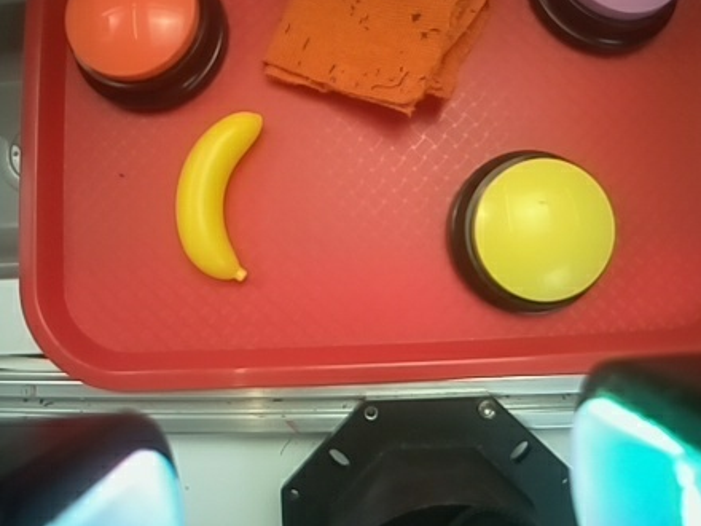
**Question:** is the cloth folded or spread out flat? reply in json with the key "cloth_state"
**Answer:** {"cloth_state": "folded"}

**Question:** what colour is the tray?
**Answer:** the tray is red.

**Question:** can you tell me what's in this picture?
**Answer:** a red tray seen from above holds a yellow banana, an orange cloth and three round buttons with dark bases, with parts of a gripper at the bottom edge.

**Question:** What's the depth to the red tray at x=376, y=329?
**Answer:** Around 28.7 centimeters.

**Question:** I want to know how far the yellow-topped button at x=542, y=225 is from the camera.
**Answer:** Around 25.3 centimeters.

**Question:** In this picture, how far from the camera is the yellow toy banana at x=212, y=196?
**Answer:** Around 27.5 centimeters.

